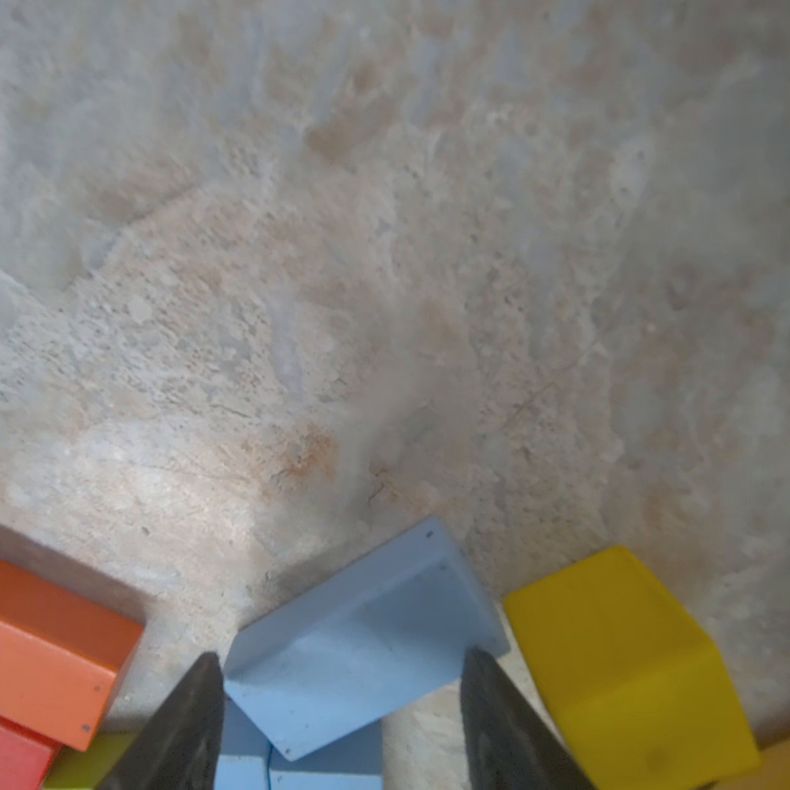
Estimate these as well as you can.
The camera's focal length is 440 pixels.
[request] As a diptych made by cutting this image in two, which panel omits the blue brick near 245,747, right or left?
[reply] right
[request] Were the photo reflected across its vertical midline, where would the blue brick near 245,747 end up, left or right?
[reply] right
